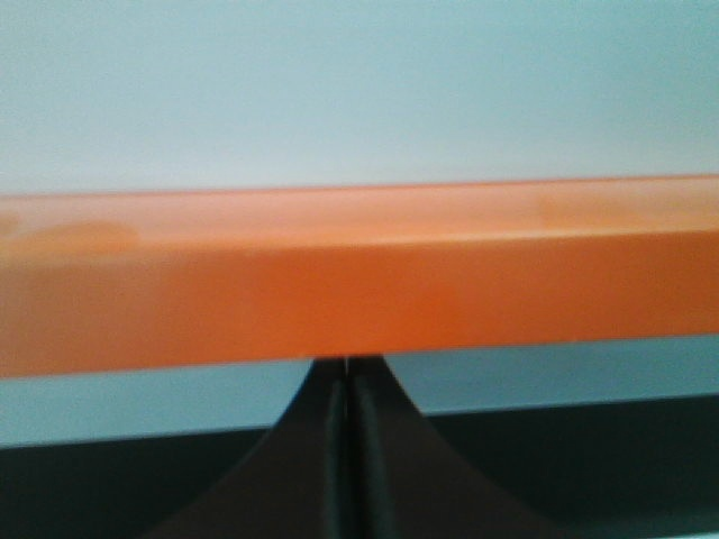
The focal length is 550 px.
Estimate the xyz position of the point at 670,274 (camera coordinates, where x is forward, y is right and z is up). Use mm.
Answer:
(90, 52, -5)

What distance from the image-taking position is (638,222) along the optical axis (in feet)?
0.300

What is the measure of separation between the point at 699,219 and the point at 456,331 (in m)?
0.045

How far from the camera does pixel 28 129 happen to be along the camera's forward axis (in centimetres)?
10.7

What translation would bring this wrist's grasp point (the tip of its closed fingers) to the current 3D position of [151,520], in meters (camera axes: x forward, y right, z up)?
(0.043, -0.058, -0.051)

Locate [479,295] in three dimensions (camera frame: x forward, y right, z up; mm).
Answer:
(89, 21, -8)

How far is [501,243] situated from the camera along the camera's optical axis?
3.42 inches

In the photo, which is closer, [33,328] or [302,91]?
[33,328]

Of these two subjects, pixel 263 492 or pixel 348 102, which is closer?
pixel 263 492

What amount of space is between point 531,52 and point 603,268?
0.046m

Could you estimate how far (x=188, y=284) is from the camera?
0.273 ft

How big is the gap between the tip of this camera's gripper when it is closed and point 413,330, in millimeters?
36

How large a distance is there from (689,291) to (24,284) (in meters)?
0.103

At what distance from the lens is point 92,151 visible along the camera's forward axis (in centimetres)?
10.9

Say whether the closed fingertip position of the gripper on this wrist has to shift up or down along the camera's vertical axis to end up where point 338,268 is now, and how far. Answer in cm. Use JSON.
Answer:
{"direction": "up", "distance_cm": 2.6}

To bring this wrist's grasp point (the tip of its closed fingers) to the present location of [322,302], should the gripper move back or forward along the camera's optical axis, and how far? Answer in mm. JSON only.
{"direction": "back", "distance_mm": 33}

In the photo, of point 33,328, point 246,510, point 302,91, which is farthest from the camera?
point 302,91

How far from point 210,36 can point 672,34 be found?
0.292 ft

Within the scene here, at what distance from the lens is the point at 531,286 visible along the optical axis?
0.088 m

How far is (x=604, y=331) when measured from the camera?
0.093 meters

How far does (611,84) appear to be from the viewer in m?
0.112

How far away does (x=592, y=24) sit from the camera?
107 millimetres

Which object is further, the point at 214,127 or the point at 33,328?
the point at 214,127

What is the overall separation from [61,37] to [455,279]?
0.082 metres

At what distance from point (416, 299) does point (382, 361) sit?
24 millimetres

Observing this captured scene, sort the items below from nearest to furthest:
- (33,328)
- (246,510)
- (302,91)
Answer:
1. (246,510)
2. (33,328)
3. (302,91)

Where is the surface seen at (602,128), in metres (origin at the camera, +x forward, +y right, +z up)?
(0.115, 0.052, 0.024)
